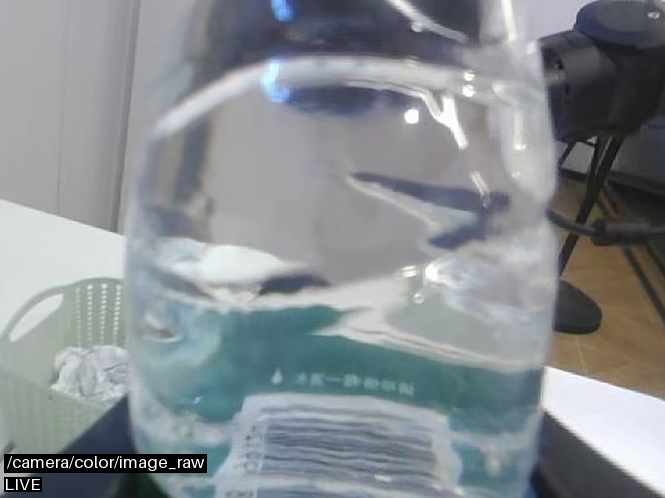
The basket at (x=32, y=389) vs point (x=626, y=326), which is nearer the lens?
basket at (x=32, y=389)
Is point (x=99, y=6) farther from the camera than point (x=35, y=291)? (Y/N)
Y.
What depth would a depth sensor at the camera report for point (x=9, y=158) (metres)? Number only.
1.34
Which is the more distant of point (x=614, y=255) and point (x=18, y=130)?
point (x=614, y=255)
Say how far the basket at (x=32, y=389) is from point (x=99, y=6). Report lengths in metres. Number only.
1.29
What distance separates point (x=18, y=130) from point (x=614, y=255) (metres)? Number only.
2.87
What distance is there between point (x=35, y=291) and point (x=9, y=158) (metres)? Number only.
0.80
